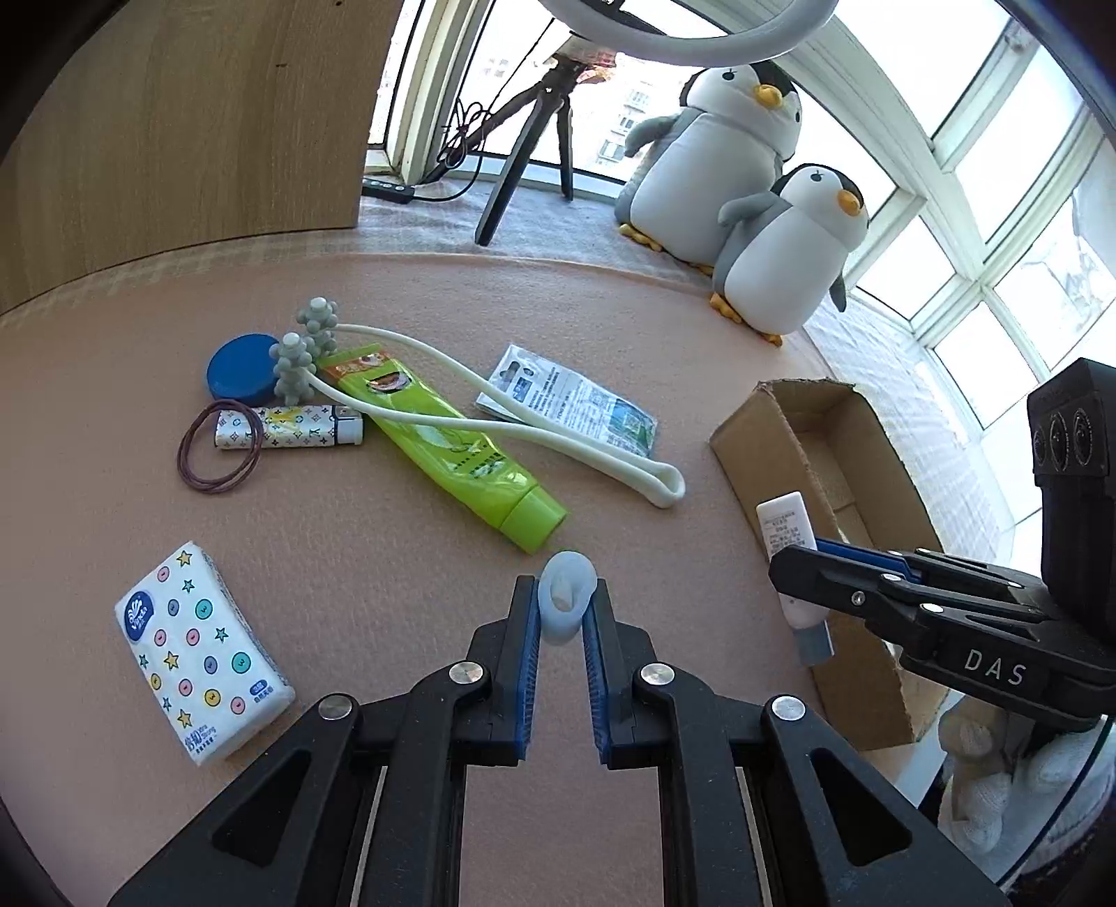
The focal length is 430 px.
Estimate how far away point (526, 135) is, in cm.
28.4
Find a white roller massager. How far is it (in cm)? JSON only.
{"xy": [566, 442], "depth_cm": 21.9}
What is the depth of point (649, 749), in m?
0.07
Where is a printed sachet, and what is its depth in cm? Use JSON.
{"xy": [565, 398], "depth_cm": 25.5}
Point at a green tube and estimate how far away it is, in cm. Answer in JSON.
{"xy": [446, 446], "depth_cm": 20.3}
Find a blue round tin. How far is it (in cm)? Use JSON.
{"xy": [240, 367], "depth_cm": 18.1}
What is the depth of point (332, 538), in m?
0.17
